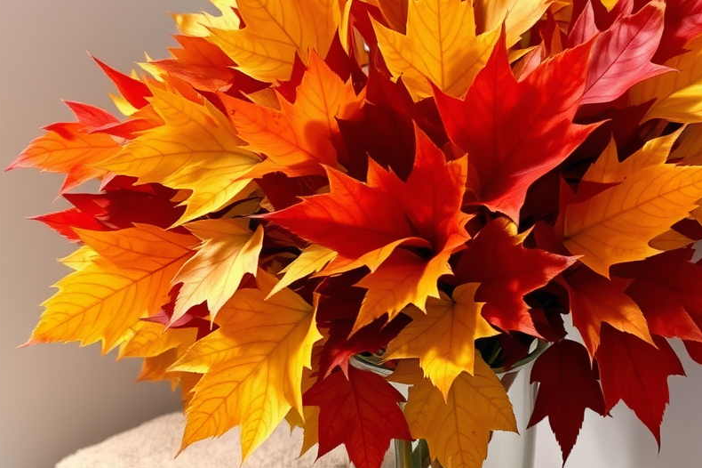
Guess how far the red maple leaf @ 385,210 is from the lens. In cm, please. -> 78.2 cm
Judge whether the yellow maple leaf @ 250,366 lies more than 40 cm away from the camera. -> yes
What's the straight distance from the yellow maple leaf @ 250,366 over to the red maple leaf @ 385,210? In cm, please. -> 10.9 cm
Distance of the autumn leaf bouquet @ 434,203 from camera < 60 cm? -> no
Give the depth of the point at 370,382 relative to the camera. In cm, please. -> 84.6 cm
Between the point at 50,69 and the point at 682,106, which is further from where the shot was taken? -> the point at 50,69
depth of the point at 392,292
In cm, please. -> 77.2 cm
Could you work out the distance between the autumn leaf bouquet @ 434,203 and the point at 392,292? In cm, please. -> 5.0 cm
